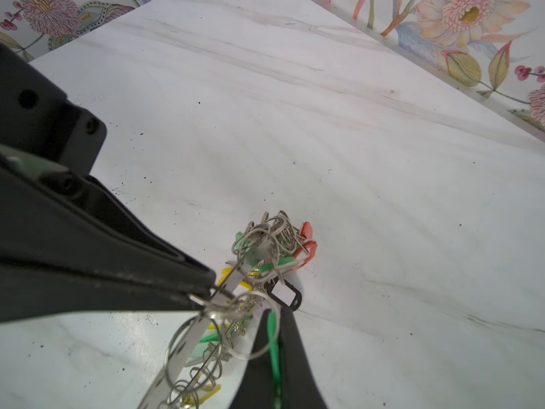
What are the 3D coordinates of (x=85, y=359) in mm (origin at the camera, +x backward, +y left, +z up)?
(-247, 193, -150)

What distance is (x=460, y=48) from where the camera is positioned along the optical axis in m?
0.353

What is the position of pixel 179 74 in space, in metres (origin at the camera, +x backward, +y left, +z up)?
(-0.394, 0.163, 0.215)

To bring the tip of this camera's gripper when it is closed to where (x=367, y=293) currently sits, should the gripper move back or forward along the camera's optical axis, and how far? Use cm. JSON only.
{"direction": "forward", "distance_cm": 15.9}

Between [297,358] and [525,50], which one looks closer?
[297,358]

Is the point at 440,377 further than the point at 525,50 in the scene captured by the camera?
No

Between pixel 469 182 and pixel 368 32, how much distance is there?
0.333 m

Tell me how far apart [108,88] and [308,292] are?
44.7 centimetres

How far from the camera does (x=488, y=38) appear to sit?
0.320m

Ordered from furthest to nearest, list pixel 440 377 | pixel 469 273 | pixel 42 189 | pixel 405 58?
pixel 405 58 → pixel 469 273 → pixel 440 377 → pixel 42 189

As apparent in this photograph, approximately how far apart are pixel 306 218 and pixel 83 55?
1.665ft

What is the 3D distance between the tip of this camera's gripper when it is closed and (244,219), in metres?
0.201

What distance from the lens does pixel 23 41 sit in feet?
1.448

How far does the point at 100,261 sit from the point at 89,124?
0.075 meters

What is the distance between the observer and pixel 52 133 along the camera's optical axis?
0.096 metres

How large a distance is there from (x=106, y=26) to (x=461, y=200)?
0.689 metres

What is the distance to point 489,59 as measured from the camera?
0.334 m

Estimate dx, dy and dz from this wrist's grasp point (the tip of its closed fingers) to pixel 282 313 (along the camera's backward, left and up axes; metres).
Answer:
(0.007, -0.004, 0.007)

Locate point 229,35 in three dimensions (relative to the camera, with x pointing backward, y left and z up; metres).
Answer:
(-0.426, 0.082, 0.304)

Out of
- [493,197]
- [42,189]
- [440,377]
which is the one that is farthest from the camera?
[493,197]

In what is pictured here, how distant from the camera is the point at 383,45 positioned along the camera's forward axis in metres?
0.399

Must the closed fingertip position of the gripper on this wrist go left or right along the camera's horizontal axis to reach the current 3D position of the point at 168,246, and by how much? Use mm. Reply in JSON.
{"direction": "left", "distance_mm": 40}

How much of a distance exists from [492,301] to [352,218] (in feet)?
0.537

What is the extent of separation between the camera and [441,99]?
0.348m

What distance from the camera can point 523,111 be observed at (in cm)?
34.2

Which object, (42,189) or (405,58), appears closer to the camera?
(42,189)

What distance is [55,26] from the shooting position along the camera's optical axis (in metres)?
0.454
